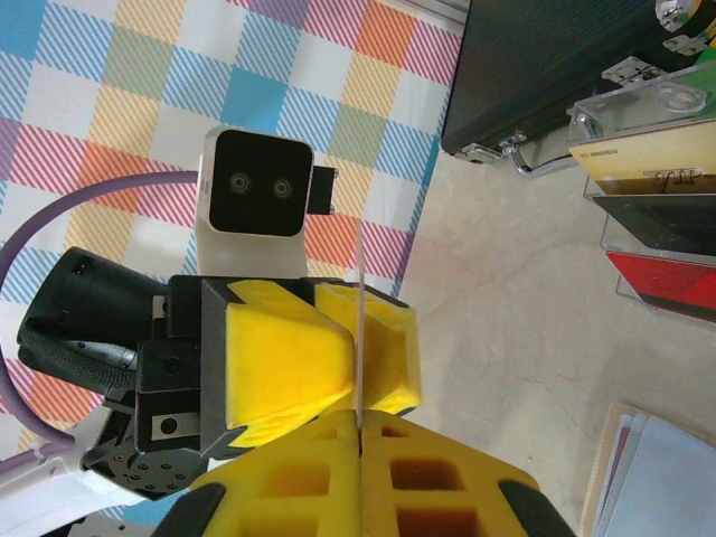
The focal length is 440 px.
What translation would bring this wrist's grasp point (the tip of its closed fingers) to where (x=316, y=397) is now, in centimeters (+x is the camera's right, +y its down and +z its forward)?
(-1.1, -0.3, 1.7)

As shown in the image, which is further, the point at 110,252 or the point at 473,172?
the point at 110,252

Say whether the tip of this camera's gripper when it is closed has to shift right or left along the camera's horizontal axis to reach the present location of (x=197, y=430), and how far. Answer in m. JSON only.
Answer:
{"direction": "left", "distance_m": 0.062}

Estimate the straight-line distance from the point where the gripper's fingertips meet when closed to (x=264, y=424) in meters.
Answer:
0.035

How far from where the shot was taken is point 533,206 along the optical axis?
42.2 centimetres

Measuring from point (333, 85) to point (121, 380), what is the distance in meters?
0.614

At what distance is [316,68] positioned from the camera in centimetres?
70.6

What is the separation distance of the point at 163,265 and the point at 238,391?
0.635 m

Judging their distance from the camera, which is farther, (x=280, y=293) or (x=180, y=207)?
(x=180, y=207)

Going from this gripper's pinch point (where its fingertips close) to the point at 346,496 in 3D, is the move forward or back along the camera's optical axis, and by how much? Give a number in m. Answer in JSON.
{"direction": "back", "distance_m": 0.033}

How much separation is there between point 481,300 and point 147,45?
0.602 metres

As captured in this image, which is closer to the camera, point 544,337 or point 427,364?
point 544,337

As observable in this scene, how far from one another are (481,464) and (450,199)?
22.24 inches

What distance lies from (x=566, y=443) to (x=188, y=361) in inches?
10.98

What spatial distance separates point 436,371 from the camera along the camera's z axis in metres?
0.525

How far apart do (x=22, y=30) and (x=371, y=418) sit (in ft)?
2.581

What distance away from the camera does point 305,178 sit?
0.191m

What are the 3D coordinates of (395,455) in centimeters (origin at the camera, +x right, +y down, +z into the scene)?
(0.7, 3.0, 7.1)

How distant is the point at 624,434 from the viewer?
0.266 meters

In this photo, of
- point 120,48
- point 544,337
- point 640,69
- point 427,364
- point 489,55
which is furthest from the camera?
point 120,48

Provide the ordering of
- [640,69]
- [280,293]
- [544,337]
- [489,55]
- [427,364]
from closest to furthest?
[280,293], [640,69], [544,337], [489,55], [427,364]

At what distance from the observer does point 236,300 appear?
0.421ft

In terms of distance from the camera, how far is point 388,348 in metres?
0.121

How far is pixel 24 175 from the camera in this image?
629 millimetres

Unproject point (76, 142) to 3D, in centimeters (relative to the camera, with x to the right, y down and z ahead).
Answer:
(-40.6, -18.7, 64.0)

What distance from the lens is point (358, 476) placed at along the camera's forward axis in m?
0.065

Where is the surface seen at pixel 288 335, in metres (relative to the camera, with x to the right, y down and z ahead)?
(-0.017, 0.017, 0.115)
